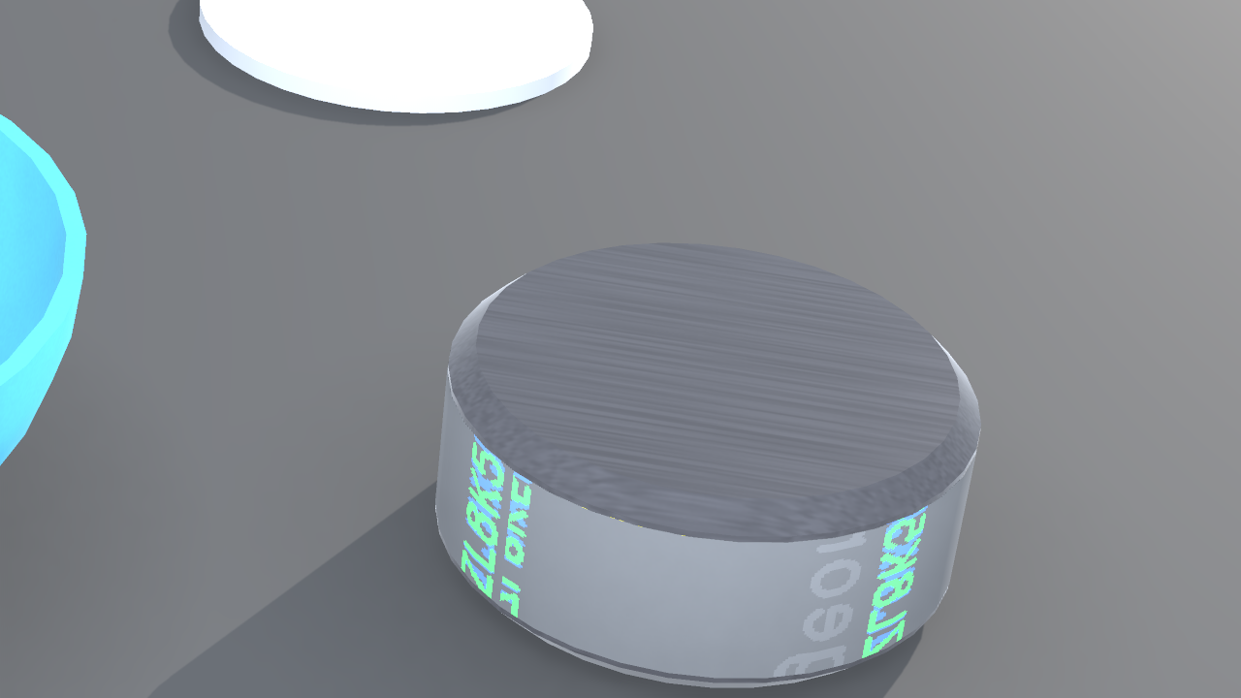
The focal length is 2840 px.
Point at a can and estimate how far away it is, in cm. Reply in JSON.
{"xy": [704, 463], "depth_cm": 42.3}
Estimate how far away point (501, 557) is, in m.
0.433
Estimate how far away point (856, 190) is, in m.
0.583
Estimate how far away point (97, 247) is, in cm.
52.9
